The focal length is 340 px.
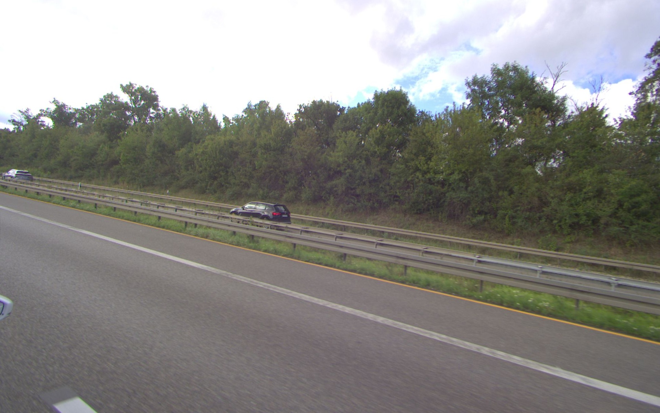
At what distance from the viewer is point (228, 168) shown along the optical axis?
125ft

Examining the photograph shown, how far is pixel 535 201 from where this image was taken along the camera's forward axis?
22674 millimetres

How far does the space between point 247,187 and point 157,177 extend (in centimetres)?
1659

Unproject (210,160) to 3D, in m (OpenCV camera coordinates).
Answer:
(-14.10, -6.22, 39.56)

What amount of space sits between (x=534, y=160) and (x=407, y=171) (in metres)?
9.39

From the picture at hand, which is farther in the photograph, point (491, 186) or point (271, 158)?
point (271, 158)

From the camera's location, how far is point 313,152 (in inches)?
1250

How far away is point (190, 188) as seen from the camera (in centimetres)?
4066

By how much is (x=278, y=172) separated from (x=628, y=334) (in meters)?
30.7

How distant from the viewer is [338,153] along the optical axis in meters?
30.8

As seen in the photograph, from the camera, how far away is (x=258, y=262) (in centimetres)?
907

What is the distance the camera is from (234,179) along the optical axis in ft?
120

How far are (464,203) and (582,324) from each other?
746 inches

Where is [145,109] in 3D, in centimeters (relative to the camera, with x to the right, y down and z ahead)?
(-3546, -1932, 6453)

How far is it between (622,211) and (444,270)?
18039mm

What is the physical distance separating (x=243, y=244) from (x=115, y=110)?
64.3 m

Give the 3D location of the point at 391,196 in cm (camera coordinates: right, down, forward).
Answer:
(498, -153, 2836)

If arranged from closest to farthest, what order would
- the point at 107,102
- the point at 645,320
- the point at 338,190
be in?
the point at 645,320 < the point at 338,190 < the point at 107,102

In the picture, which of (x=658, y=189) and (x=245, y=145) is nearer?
(x=658, y=189)

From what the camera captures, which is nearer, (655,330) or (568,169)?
(655,330)

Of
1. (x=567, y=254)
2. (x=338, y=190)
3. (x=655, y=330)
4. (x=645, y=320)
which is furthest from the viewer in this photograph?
(x=338, y=190)

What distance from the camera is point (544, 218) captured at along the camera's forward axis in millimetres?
21812

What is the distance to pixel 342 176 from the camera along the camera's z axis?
31208 millimetres
